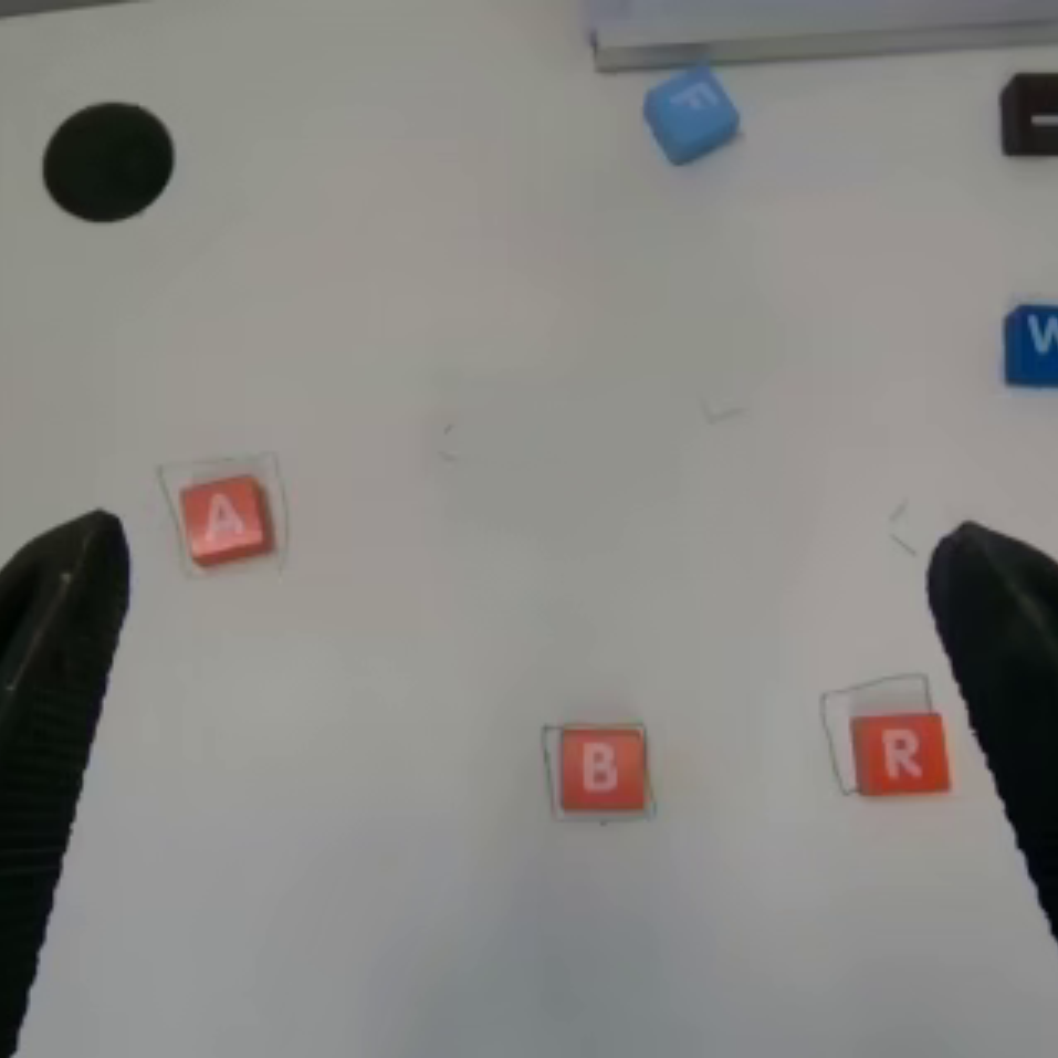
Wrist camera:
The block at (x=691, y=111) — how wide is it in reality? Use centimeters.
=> Probably around 3.3 cm.
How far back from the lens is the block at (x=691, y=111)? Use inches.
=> It's about 17.7 in away.
